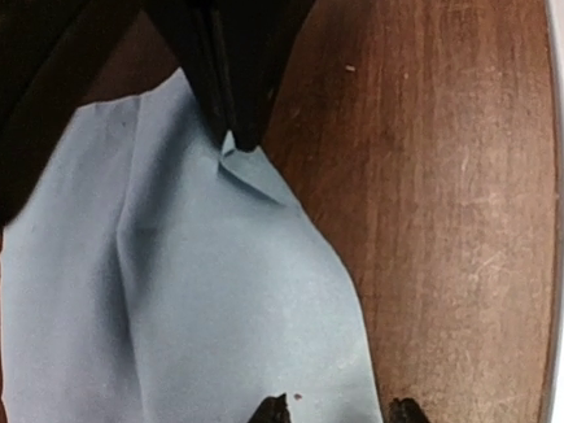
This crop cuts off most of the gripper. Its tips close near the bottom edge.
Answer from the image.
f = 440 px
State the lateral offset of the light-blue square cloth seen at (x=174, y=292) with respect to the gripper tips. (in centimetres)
left 5.1 centimetres
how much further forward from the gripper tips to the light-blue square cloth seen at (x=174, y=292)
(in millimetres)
39 millimetres
